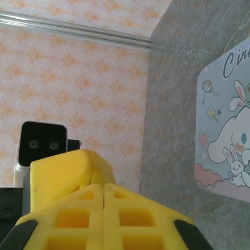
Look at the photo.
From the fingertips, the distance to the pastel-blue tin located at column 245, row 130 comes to 13 centimeters.
